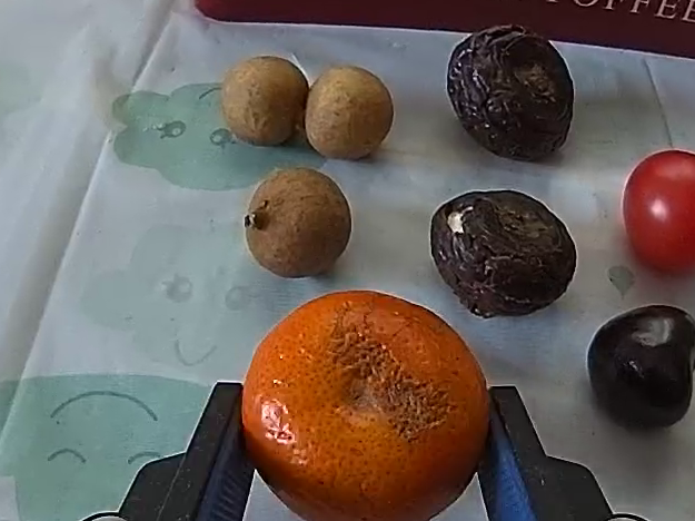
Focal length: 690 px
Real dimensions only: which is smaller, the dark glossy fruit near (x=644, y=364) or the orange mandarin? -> The dark glossy fruit
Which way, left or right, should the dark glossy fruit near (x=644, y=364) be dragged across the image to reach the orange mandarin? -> Left
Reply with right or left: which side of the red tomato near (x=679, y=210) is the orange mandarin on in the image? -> Left
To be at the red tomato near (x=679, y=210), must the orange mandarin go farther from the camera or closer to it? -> Farther
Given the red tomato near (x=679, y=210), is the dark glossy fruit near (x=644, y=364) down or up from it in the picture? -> Down
